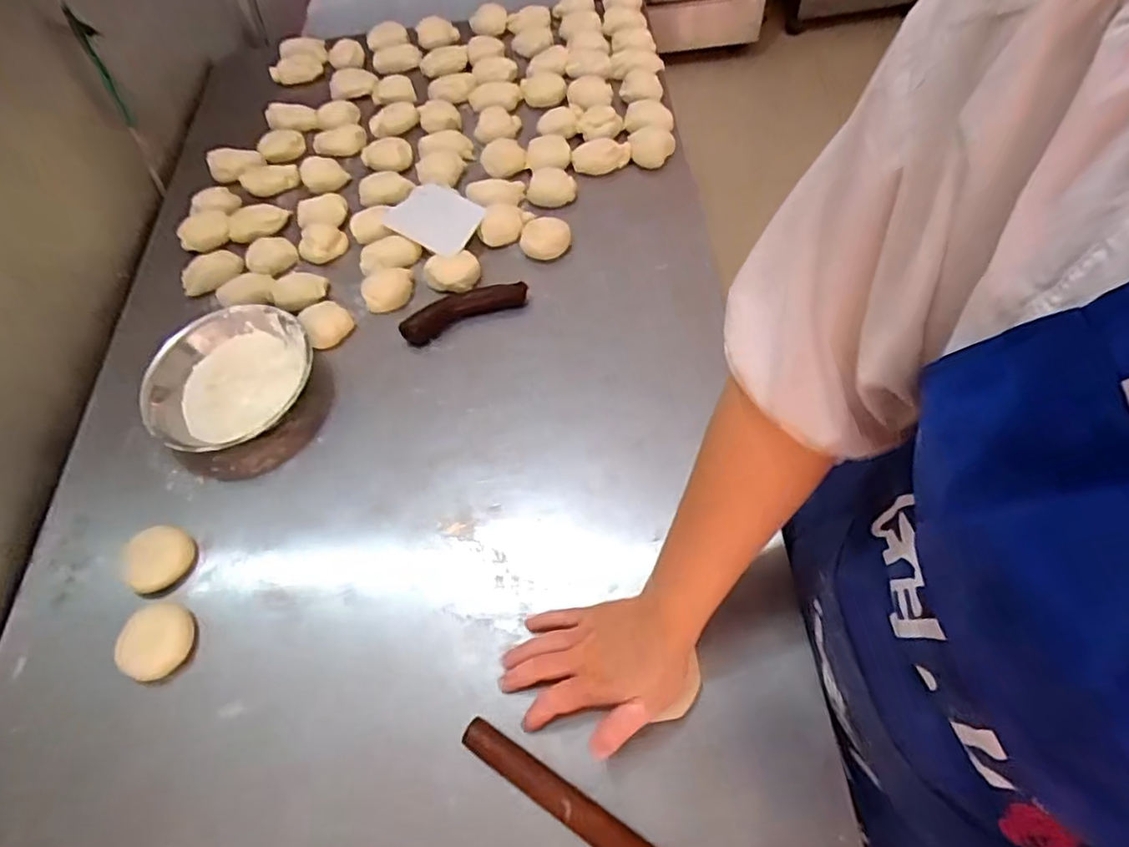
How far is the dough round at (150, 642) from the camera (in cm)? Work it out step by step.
Endpoints: (114, 644), (195, 644)
Actual size ≈ 7.8 cm
Size in pixels = 195 - 114 = 81 px
Focal length ≈ 600 px
Depth = focal length · actual size / size in pixels = 600 · 7.8 / 81 = 57.8 cm
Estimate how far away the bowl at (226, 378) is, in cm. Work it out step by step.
Endpoints: (142, 378), (309, 378)
Actual size ≈ 19.3 cm
Size in pixels = 309 - 142 = 167 px
Depth = focal length · actual size / size in pixels = 600 · 19.3 / 167 = 69.3 cm
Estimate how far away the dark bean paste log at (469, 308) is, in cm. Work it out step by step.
Endpoints: (401, 335), (527, 285)
Actual size ≈ 16.8 cm
Size in pixels = √((527 - 401)² + (335 - 285)²) = 136 px
Depth = focal length · actual size / size in pixels = 600 · 16.8 / 136 = 74.1 cm
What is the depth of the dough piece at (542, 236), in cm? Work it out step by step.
Endpoints: (518, 239), (572, 239)
Actual size ≈ 6.9 cm
Size in pixels = 572 - 518 = 54 px
Depth = focal length · actual size / size in pixels = 600 · 6.9 / 54 = 76.7 cm
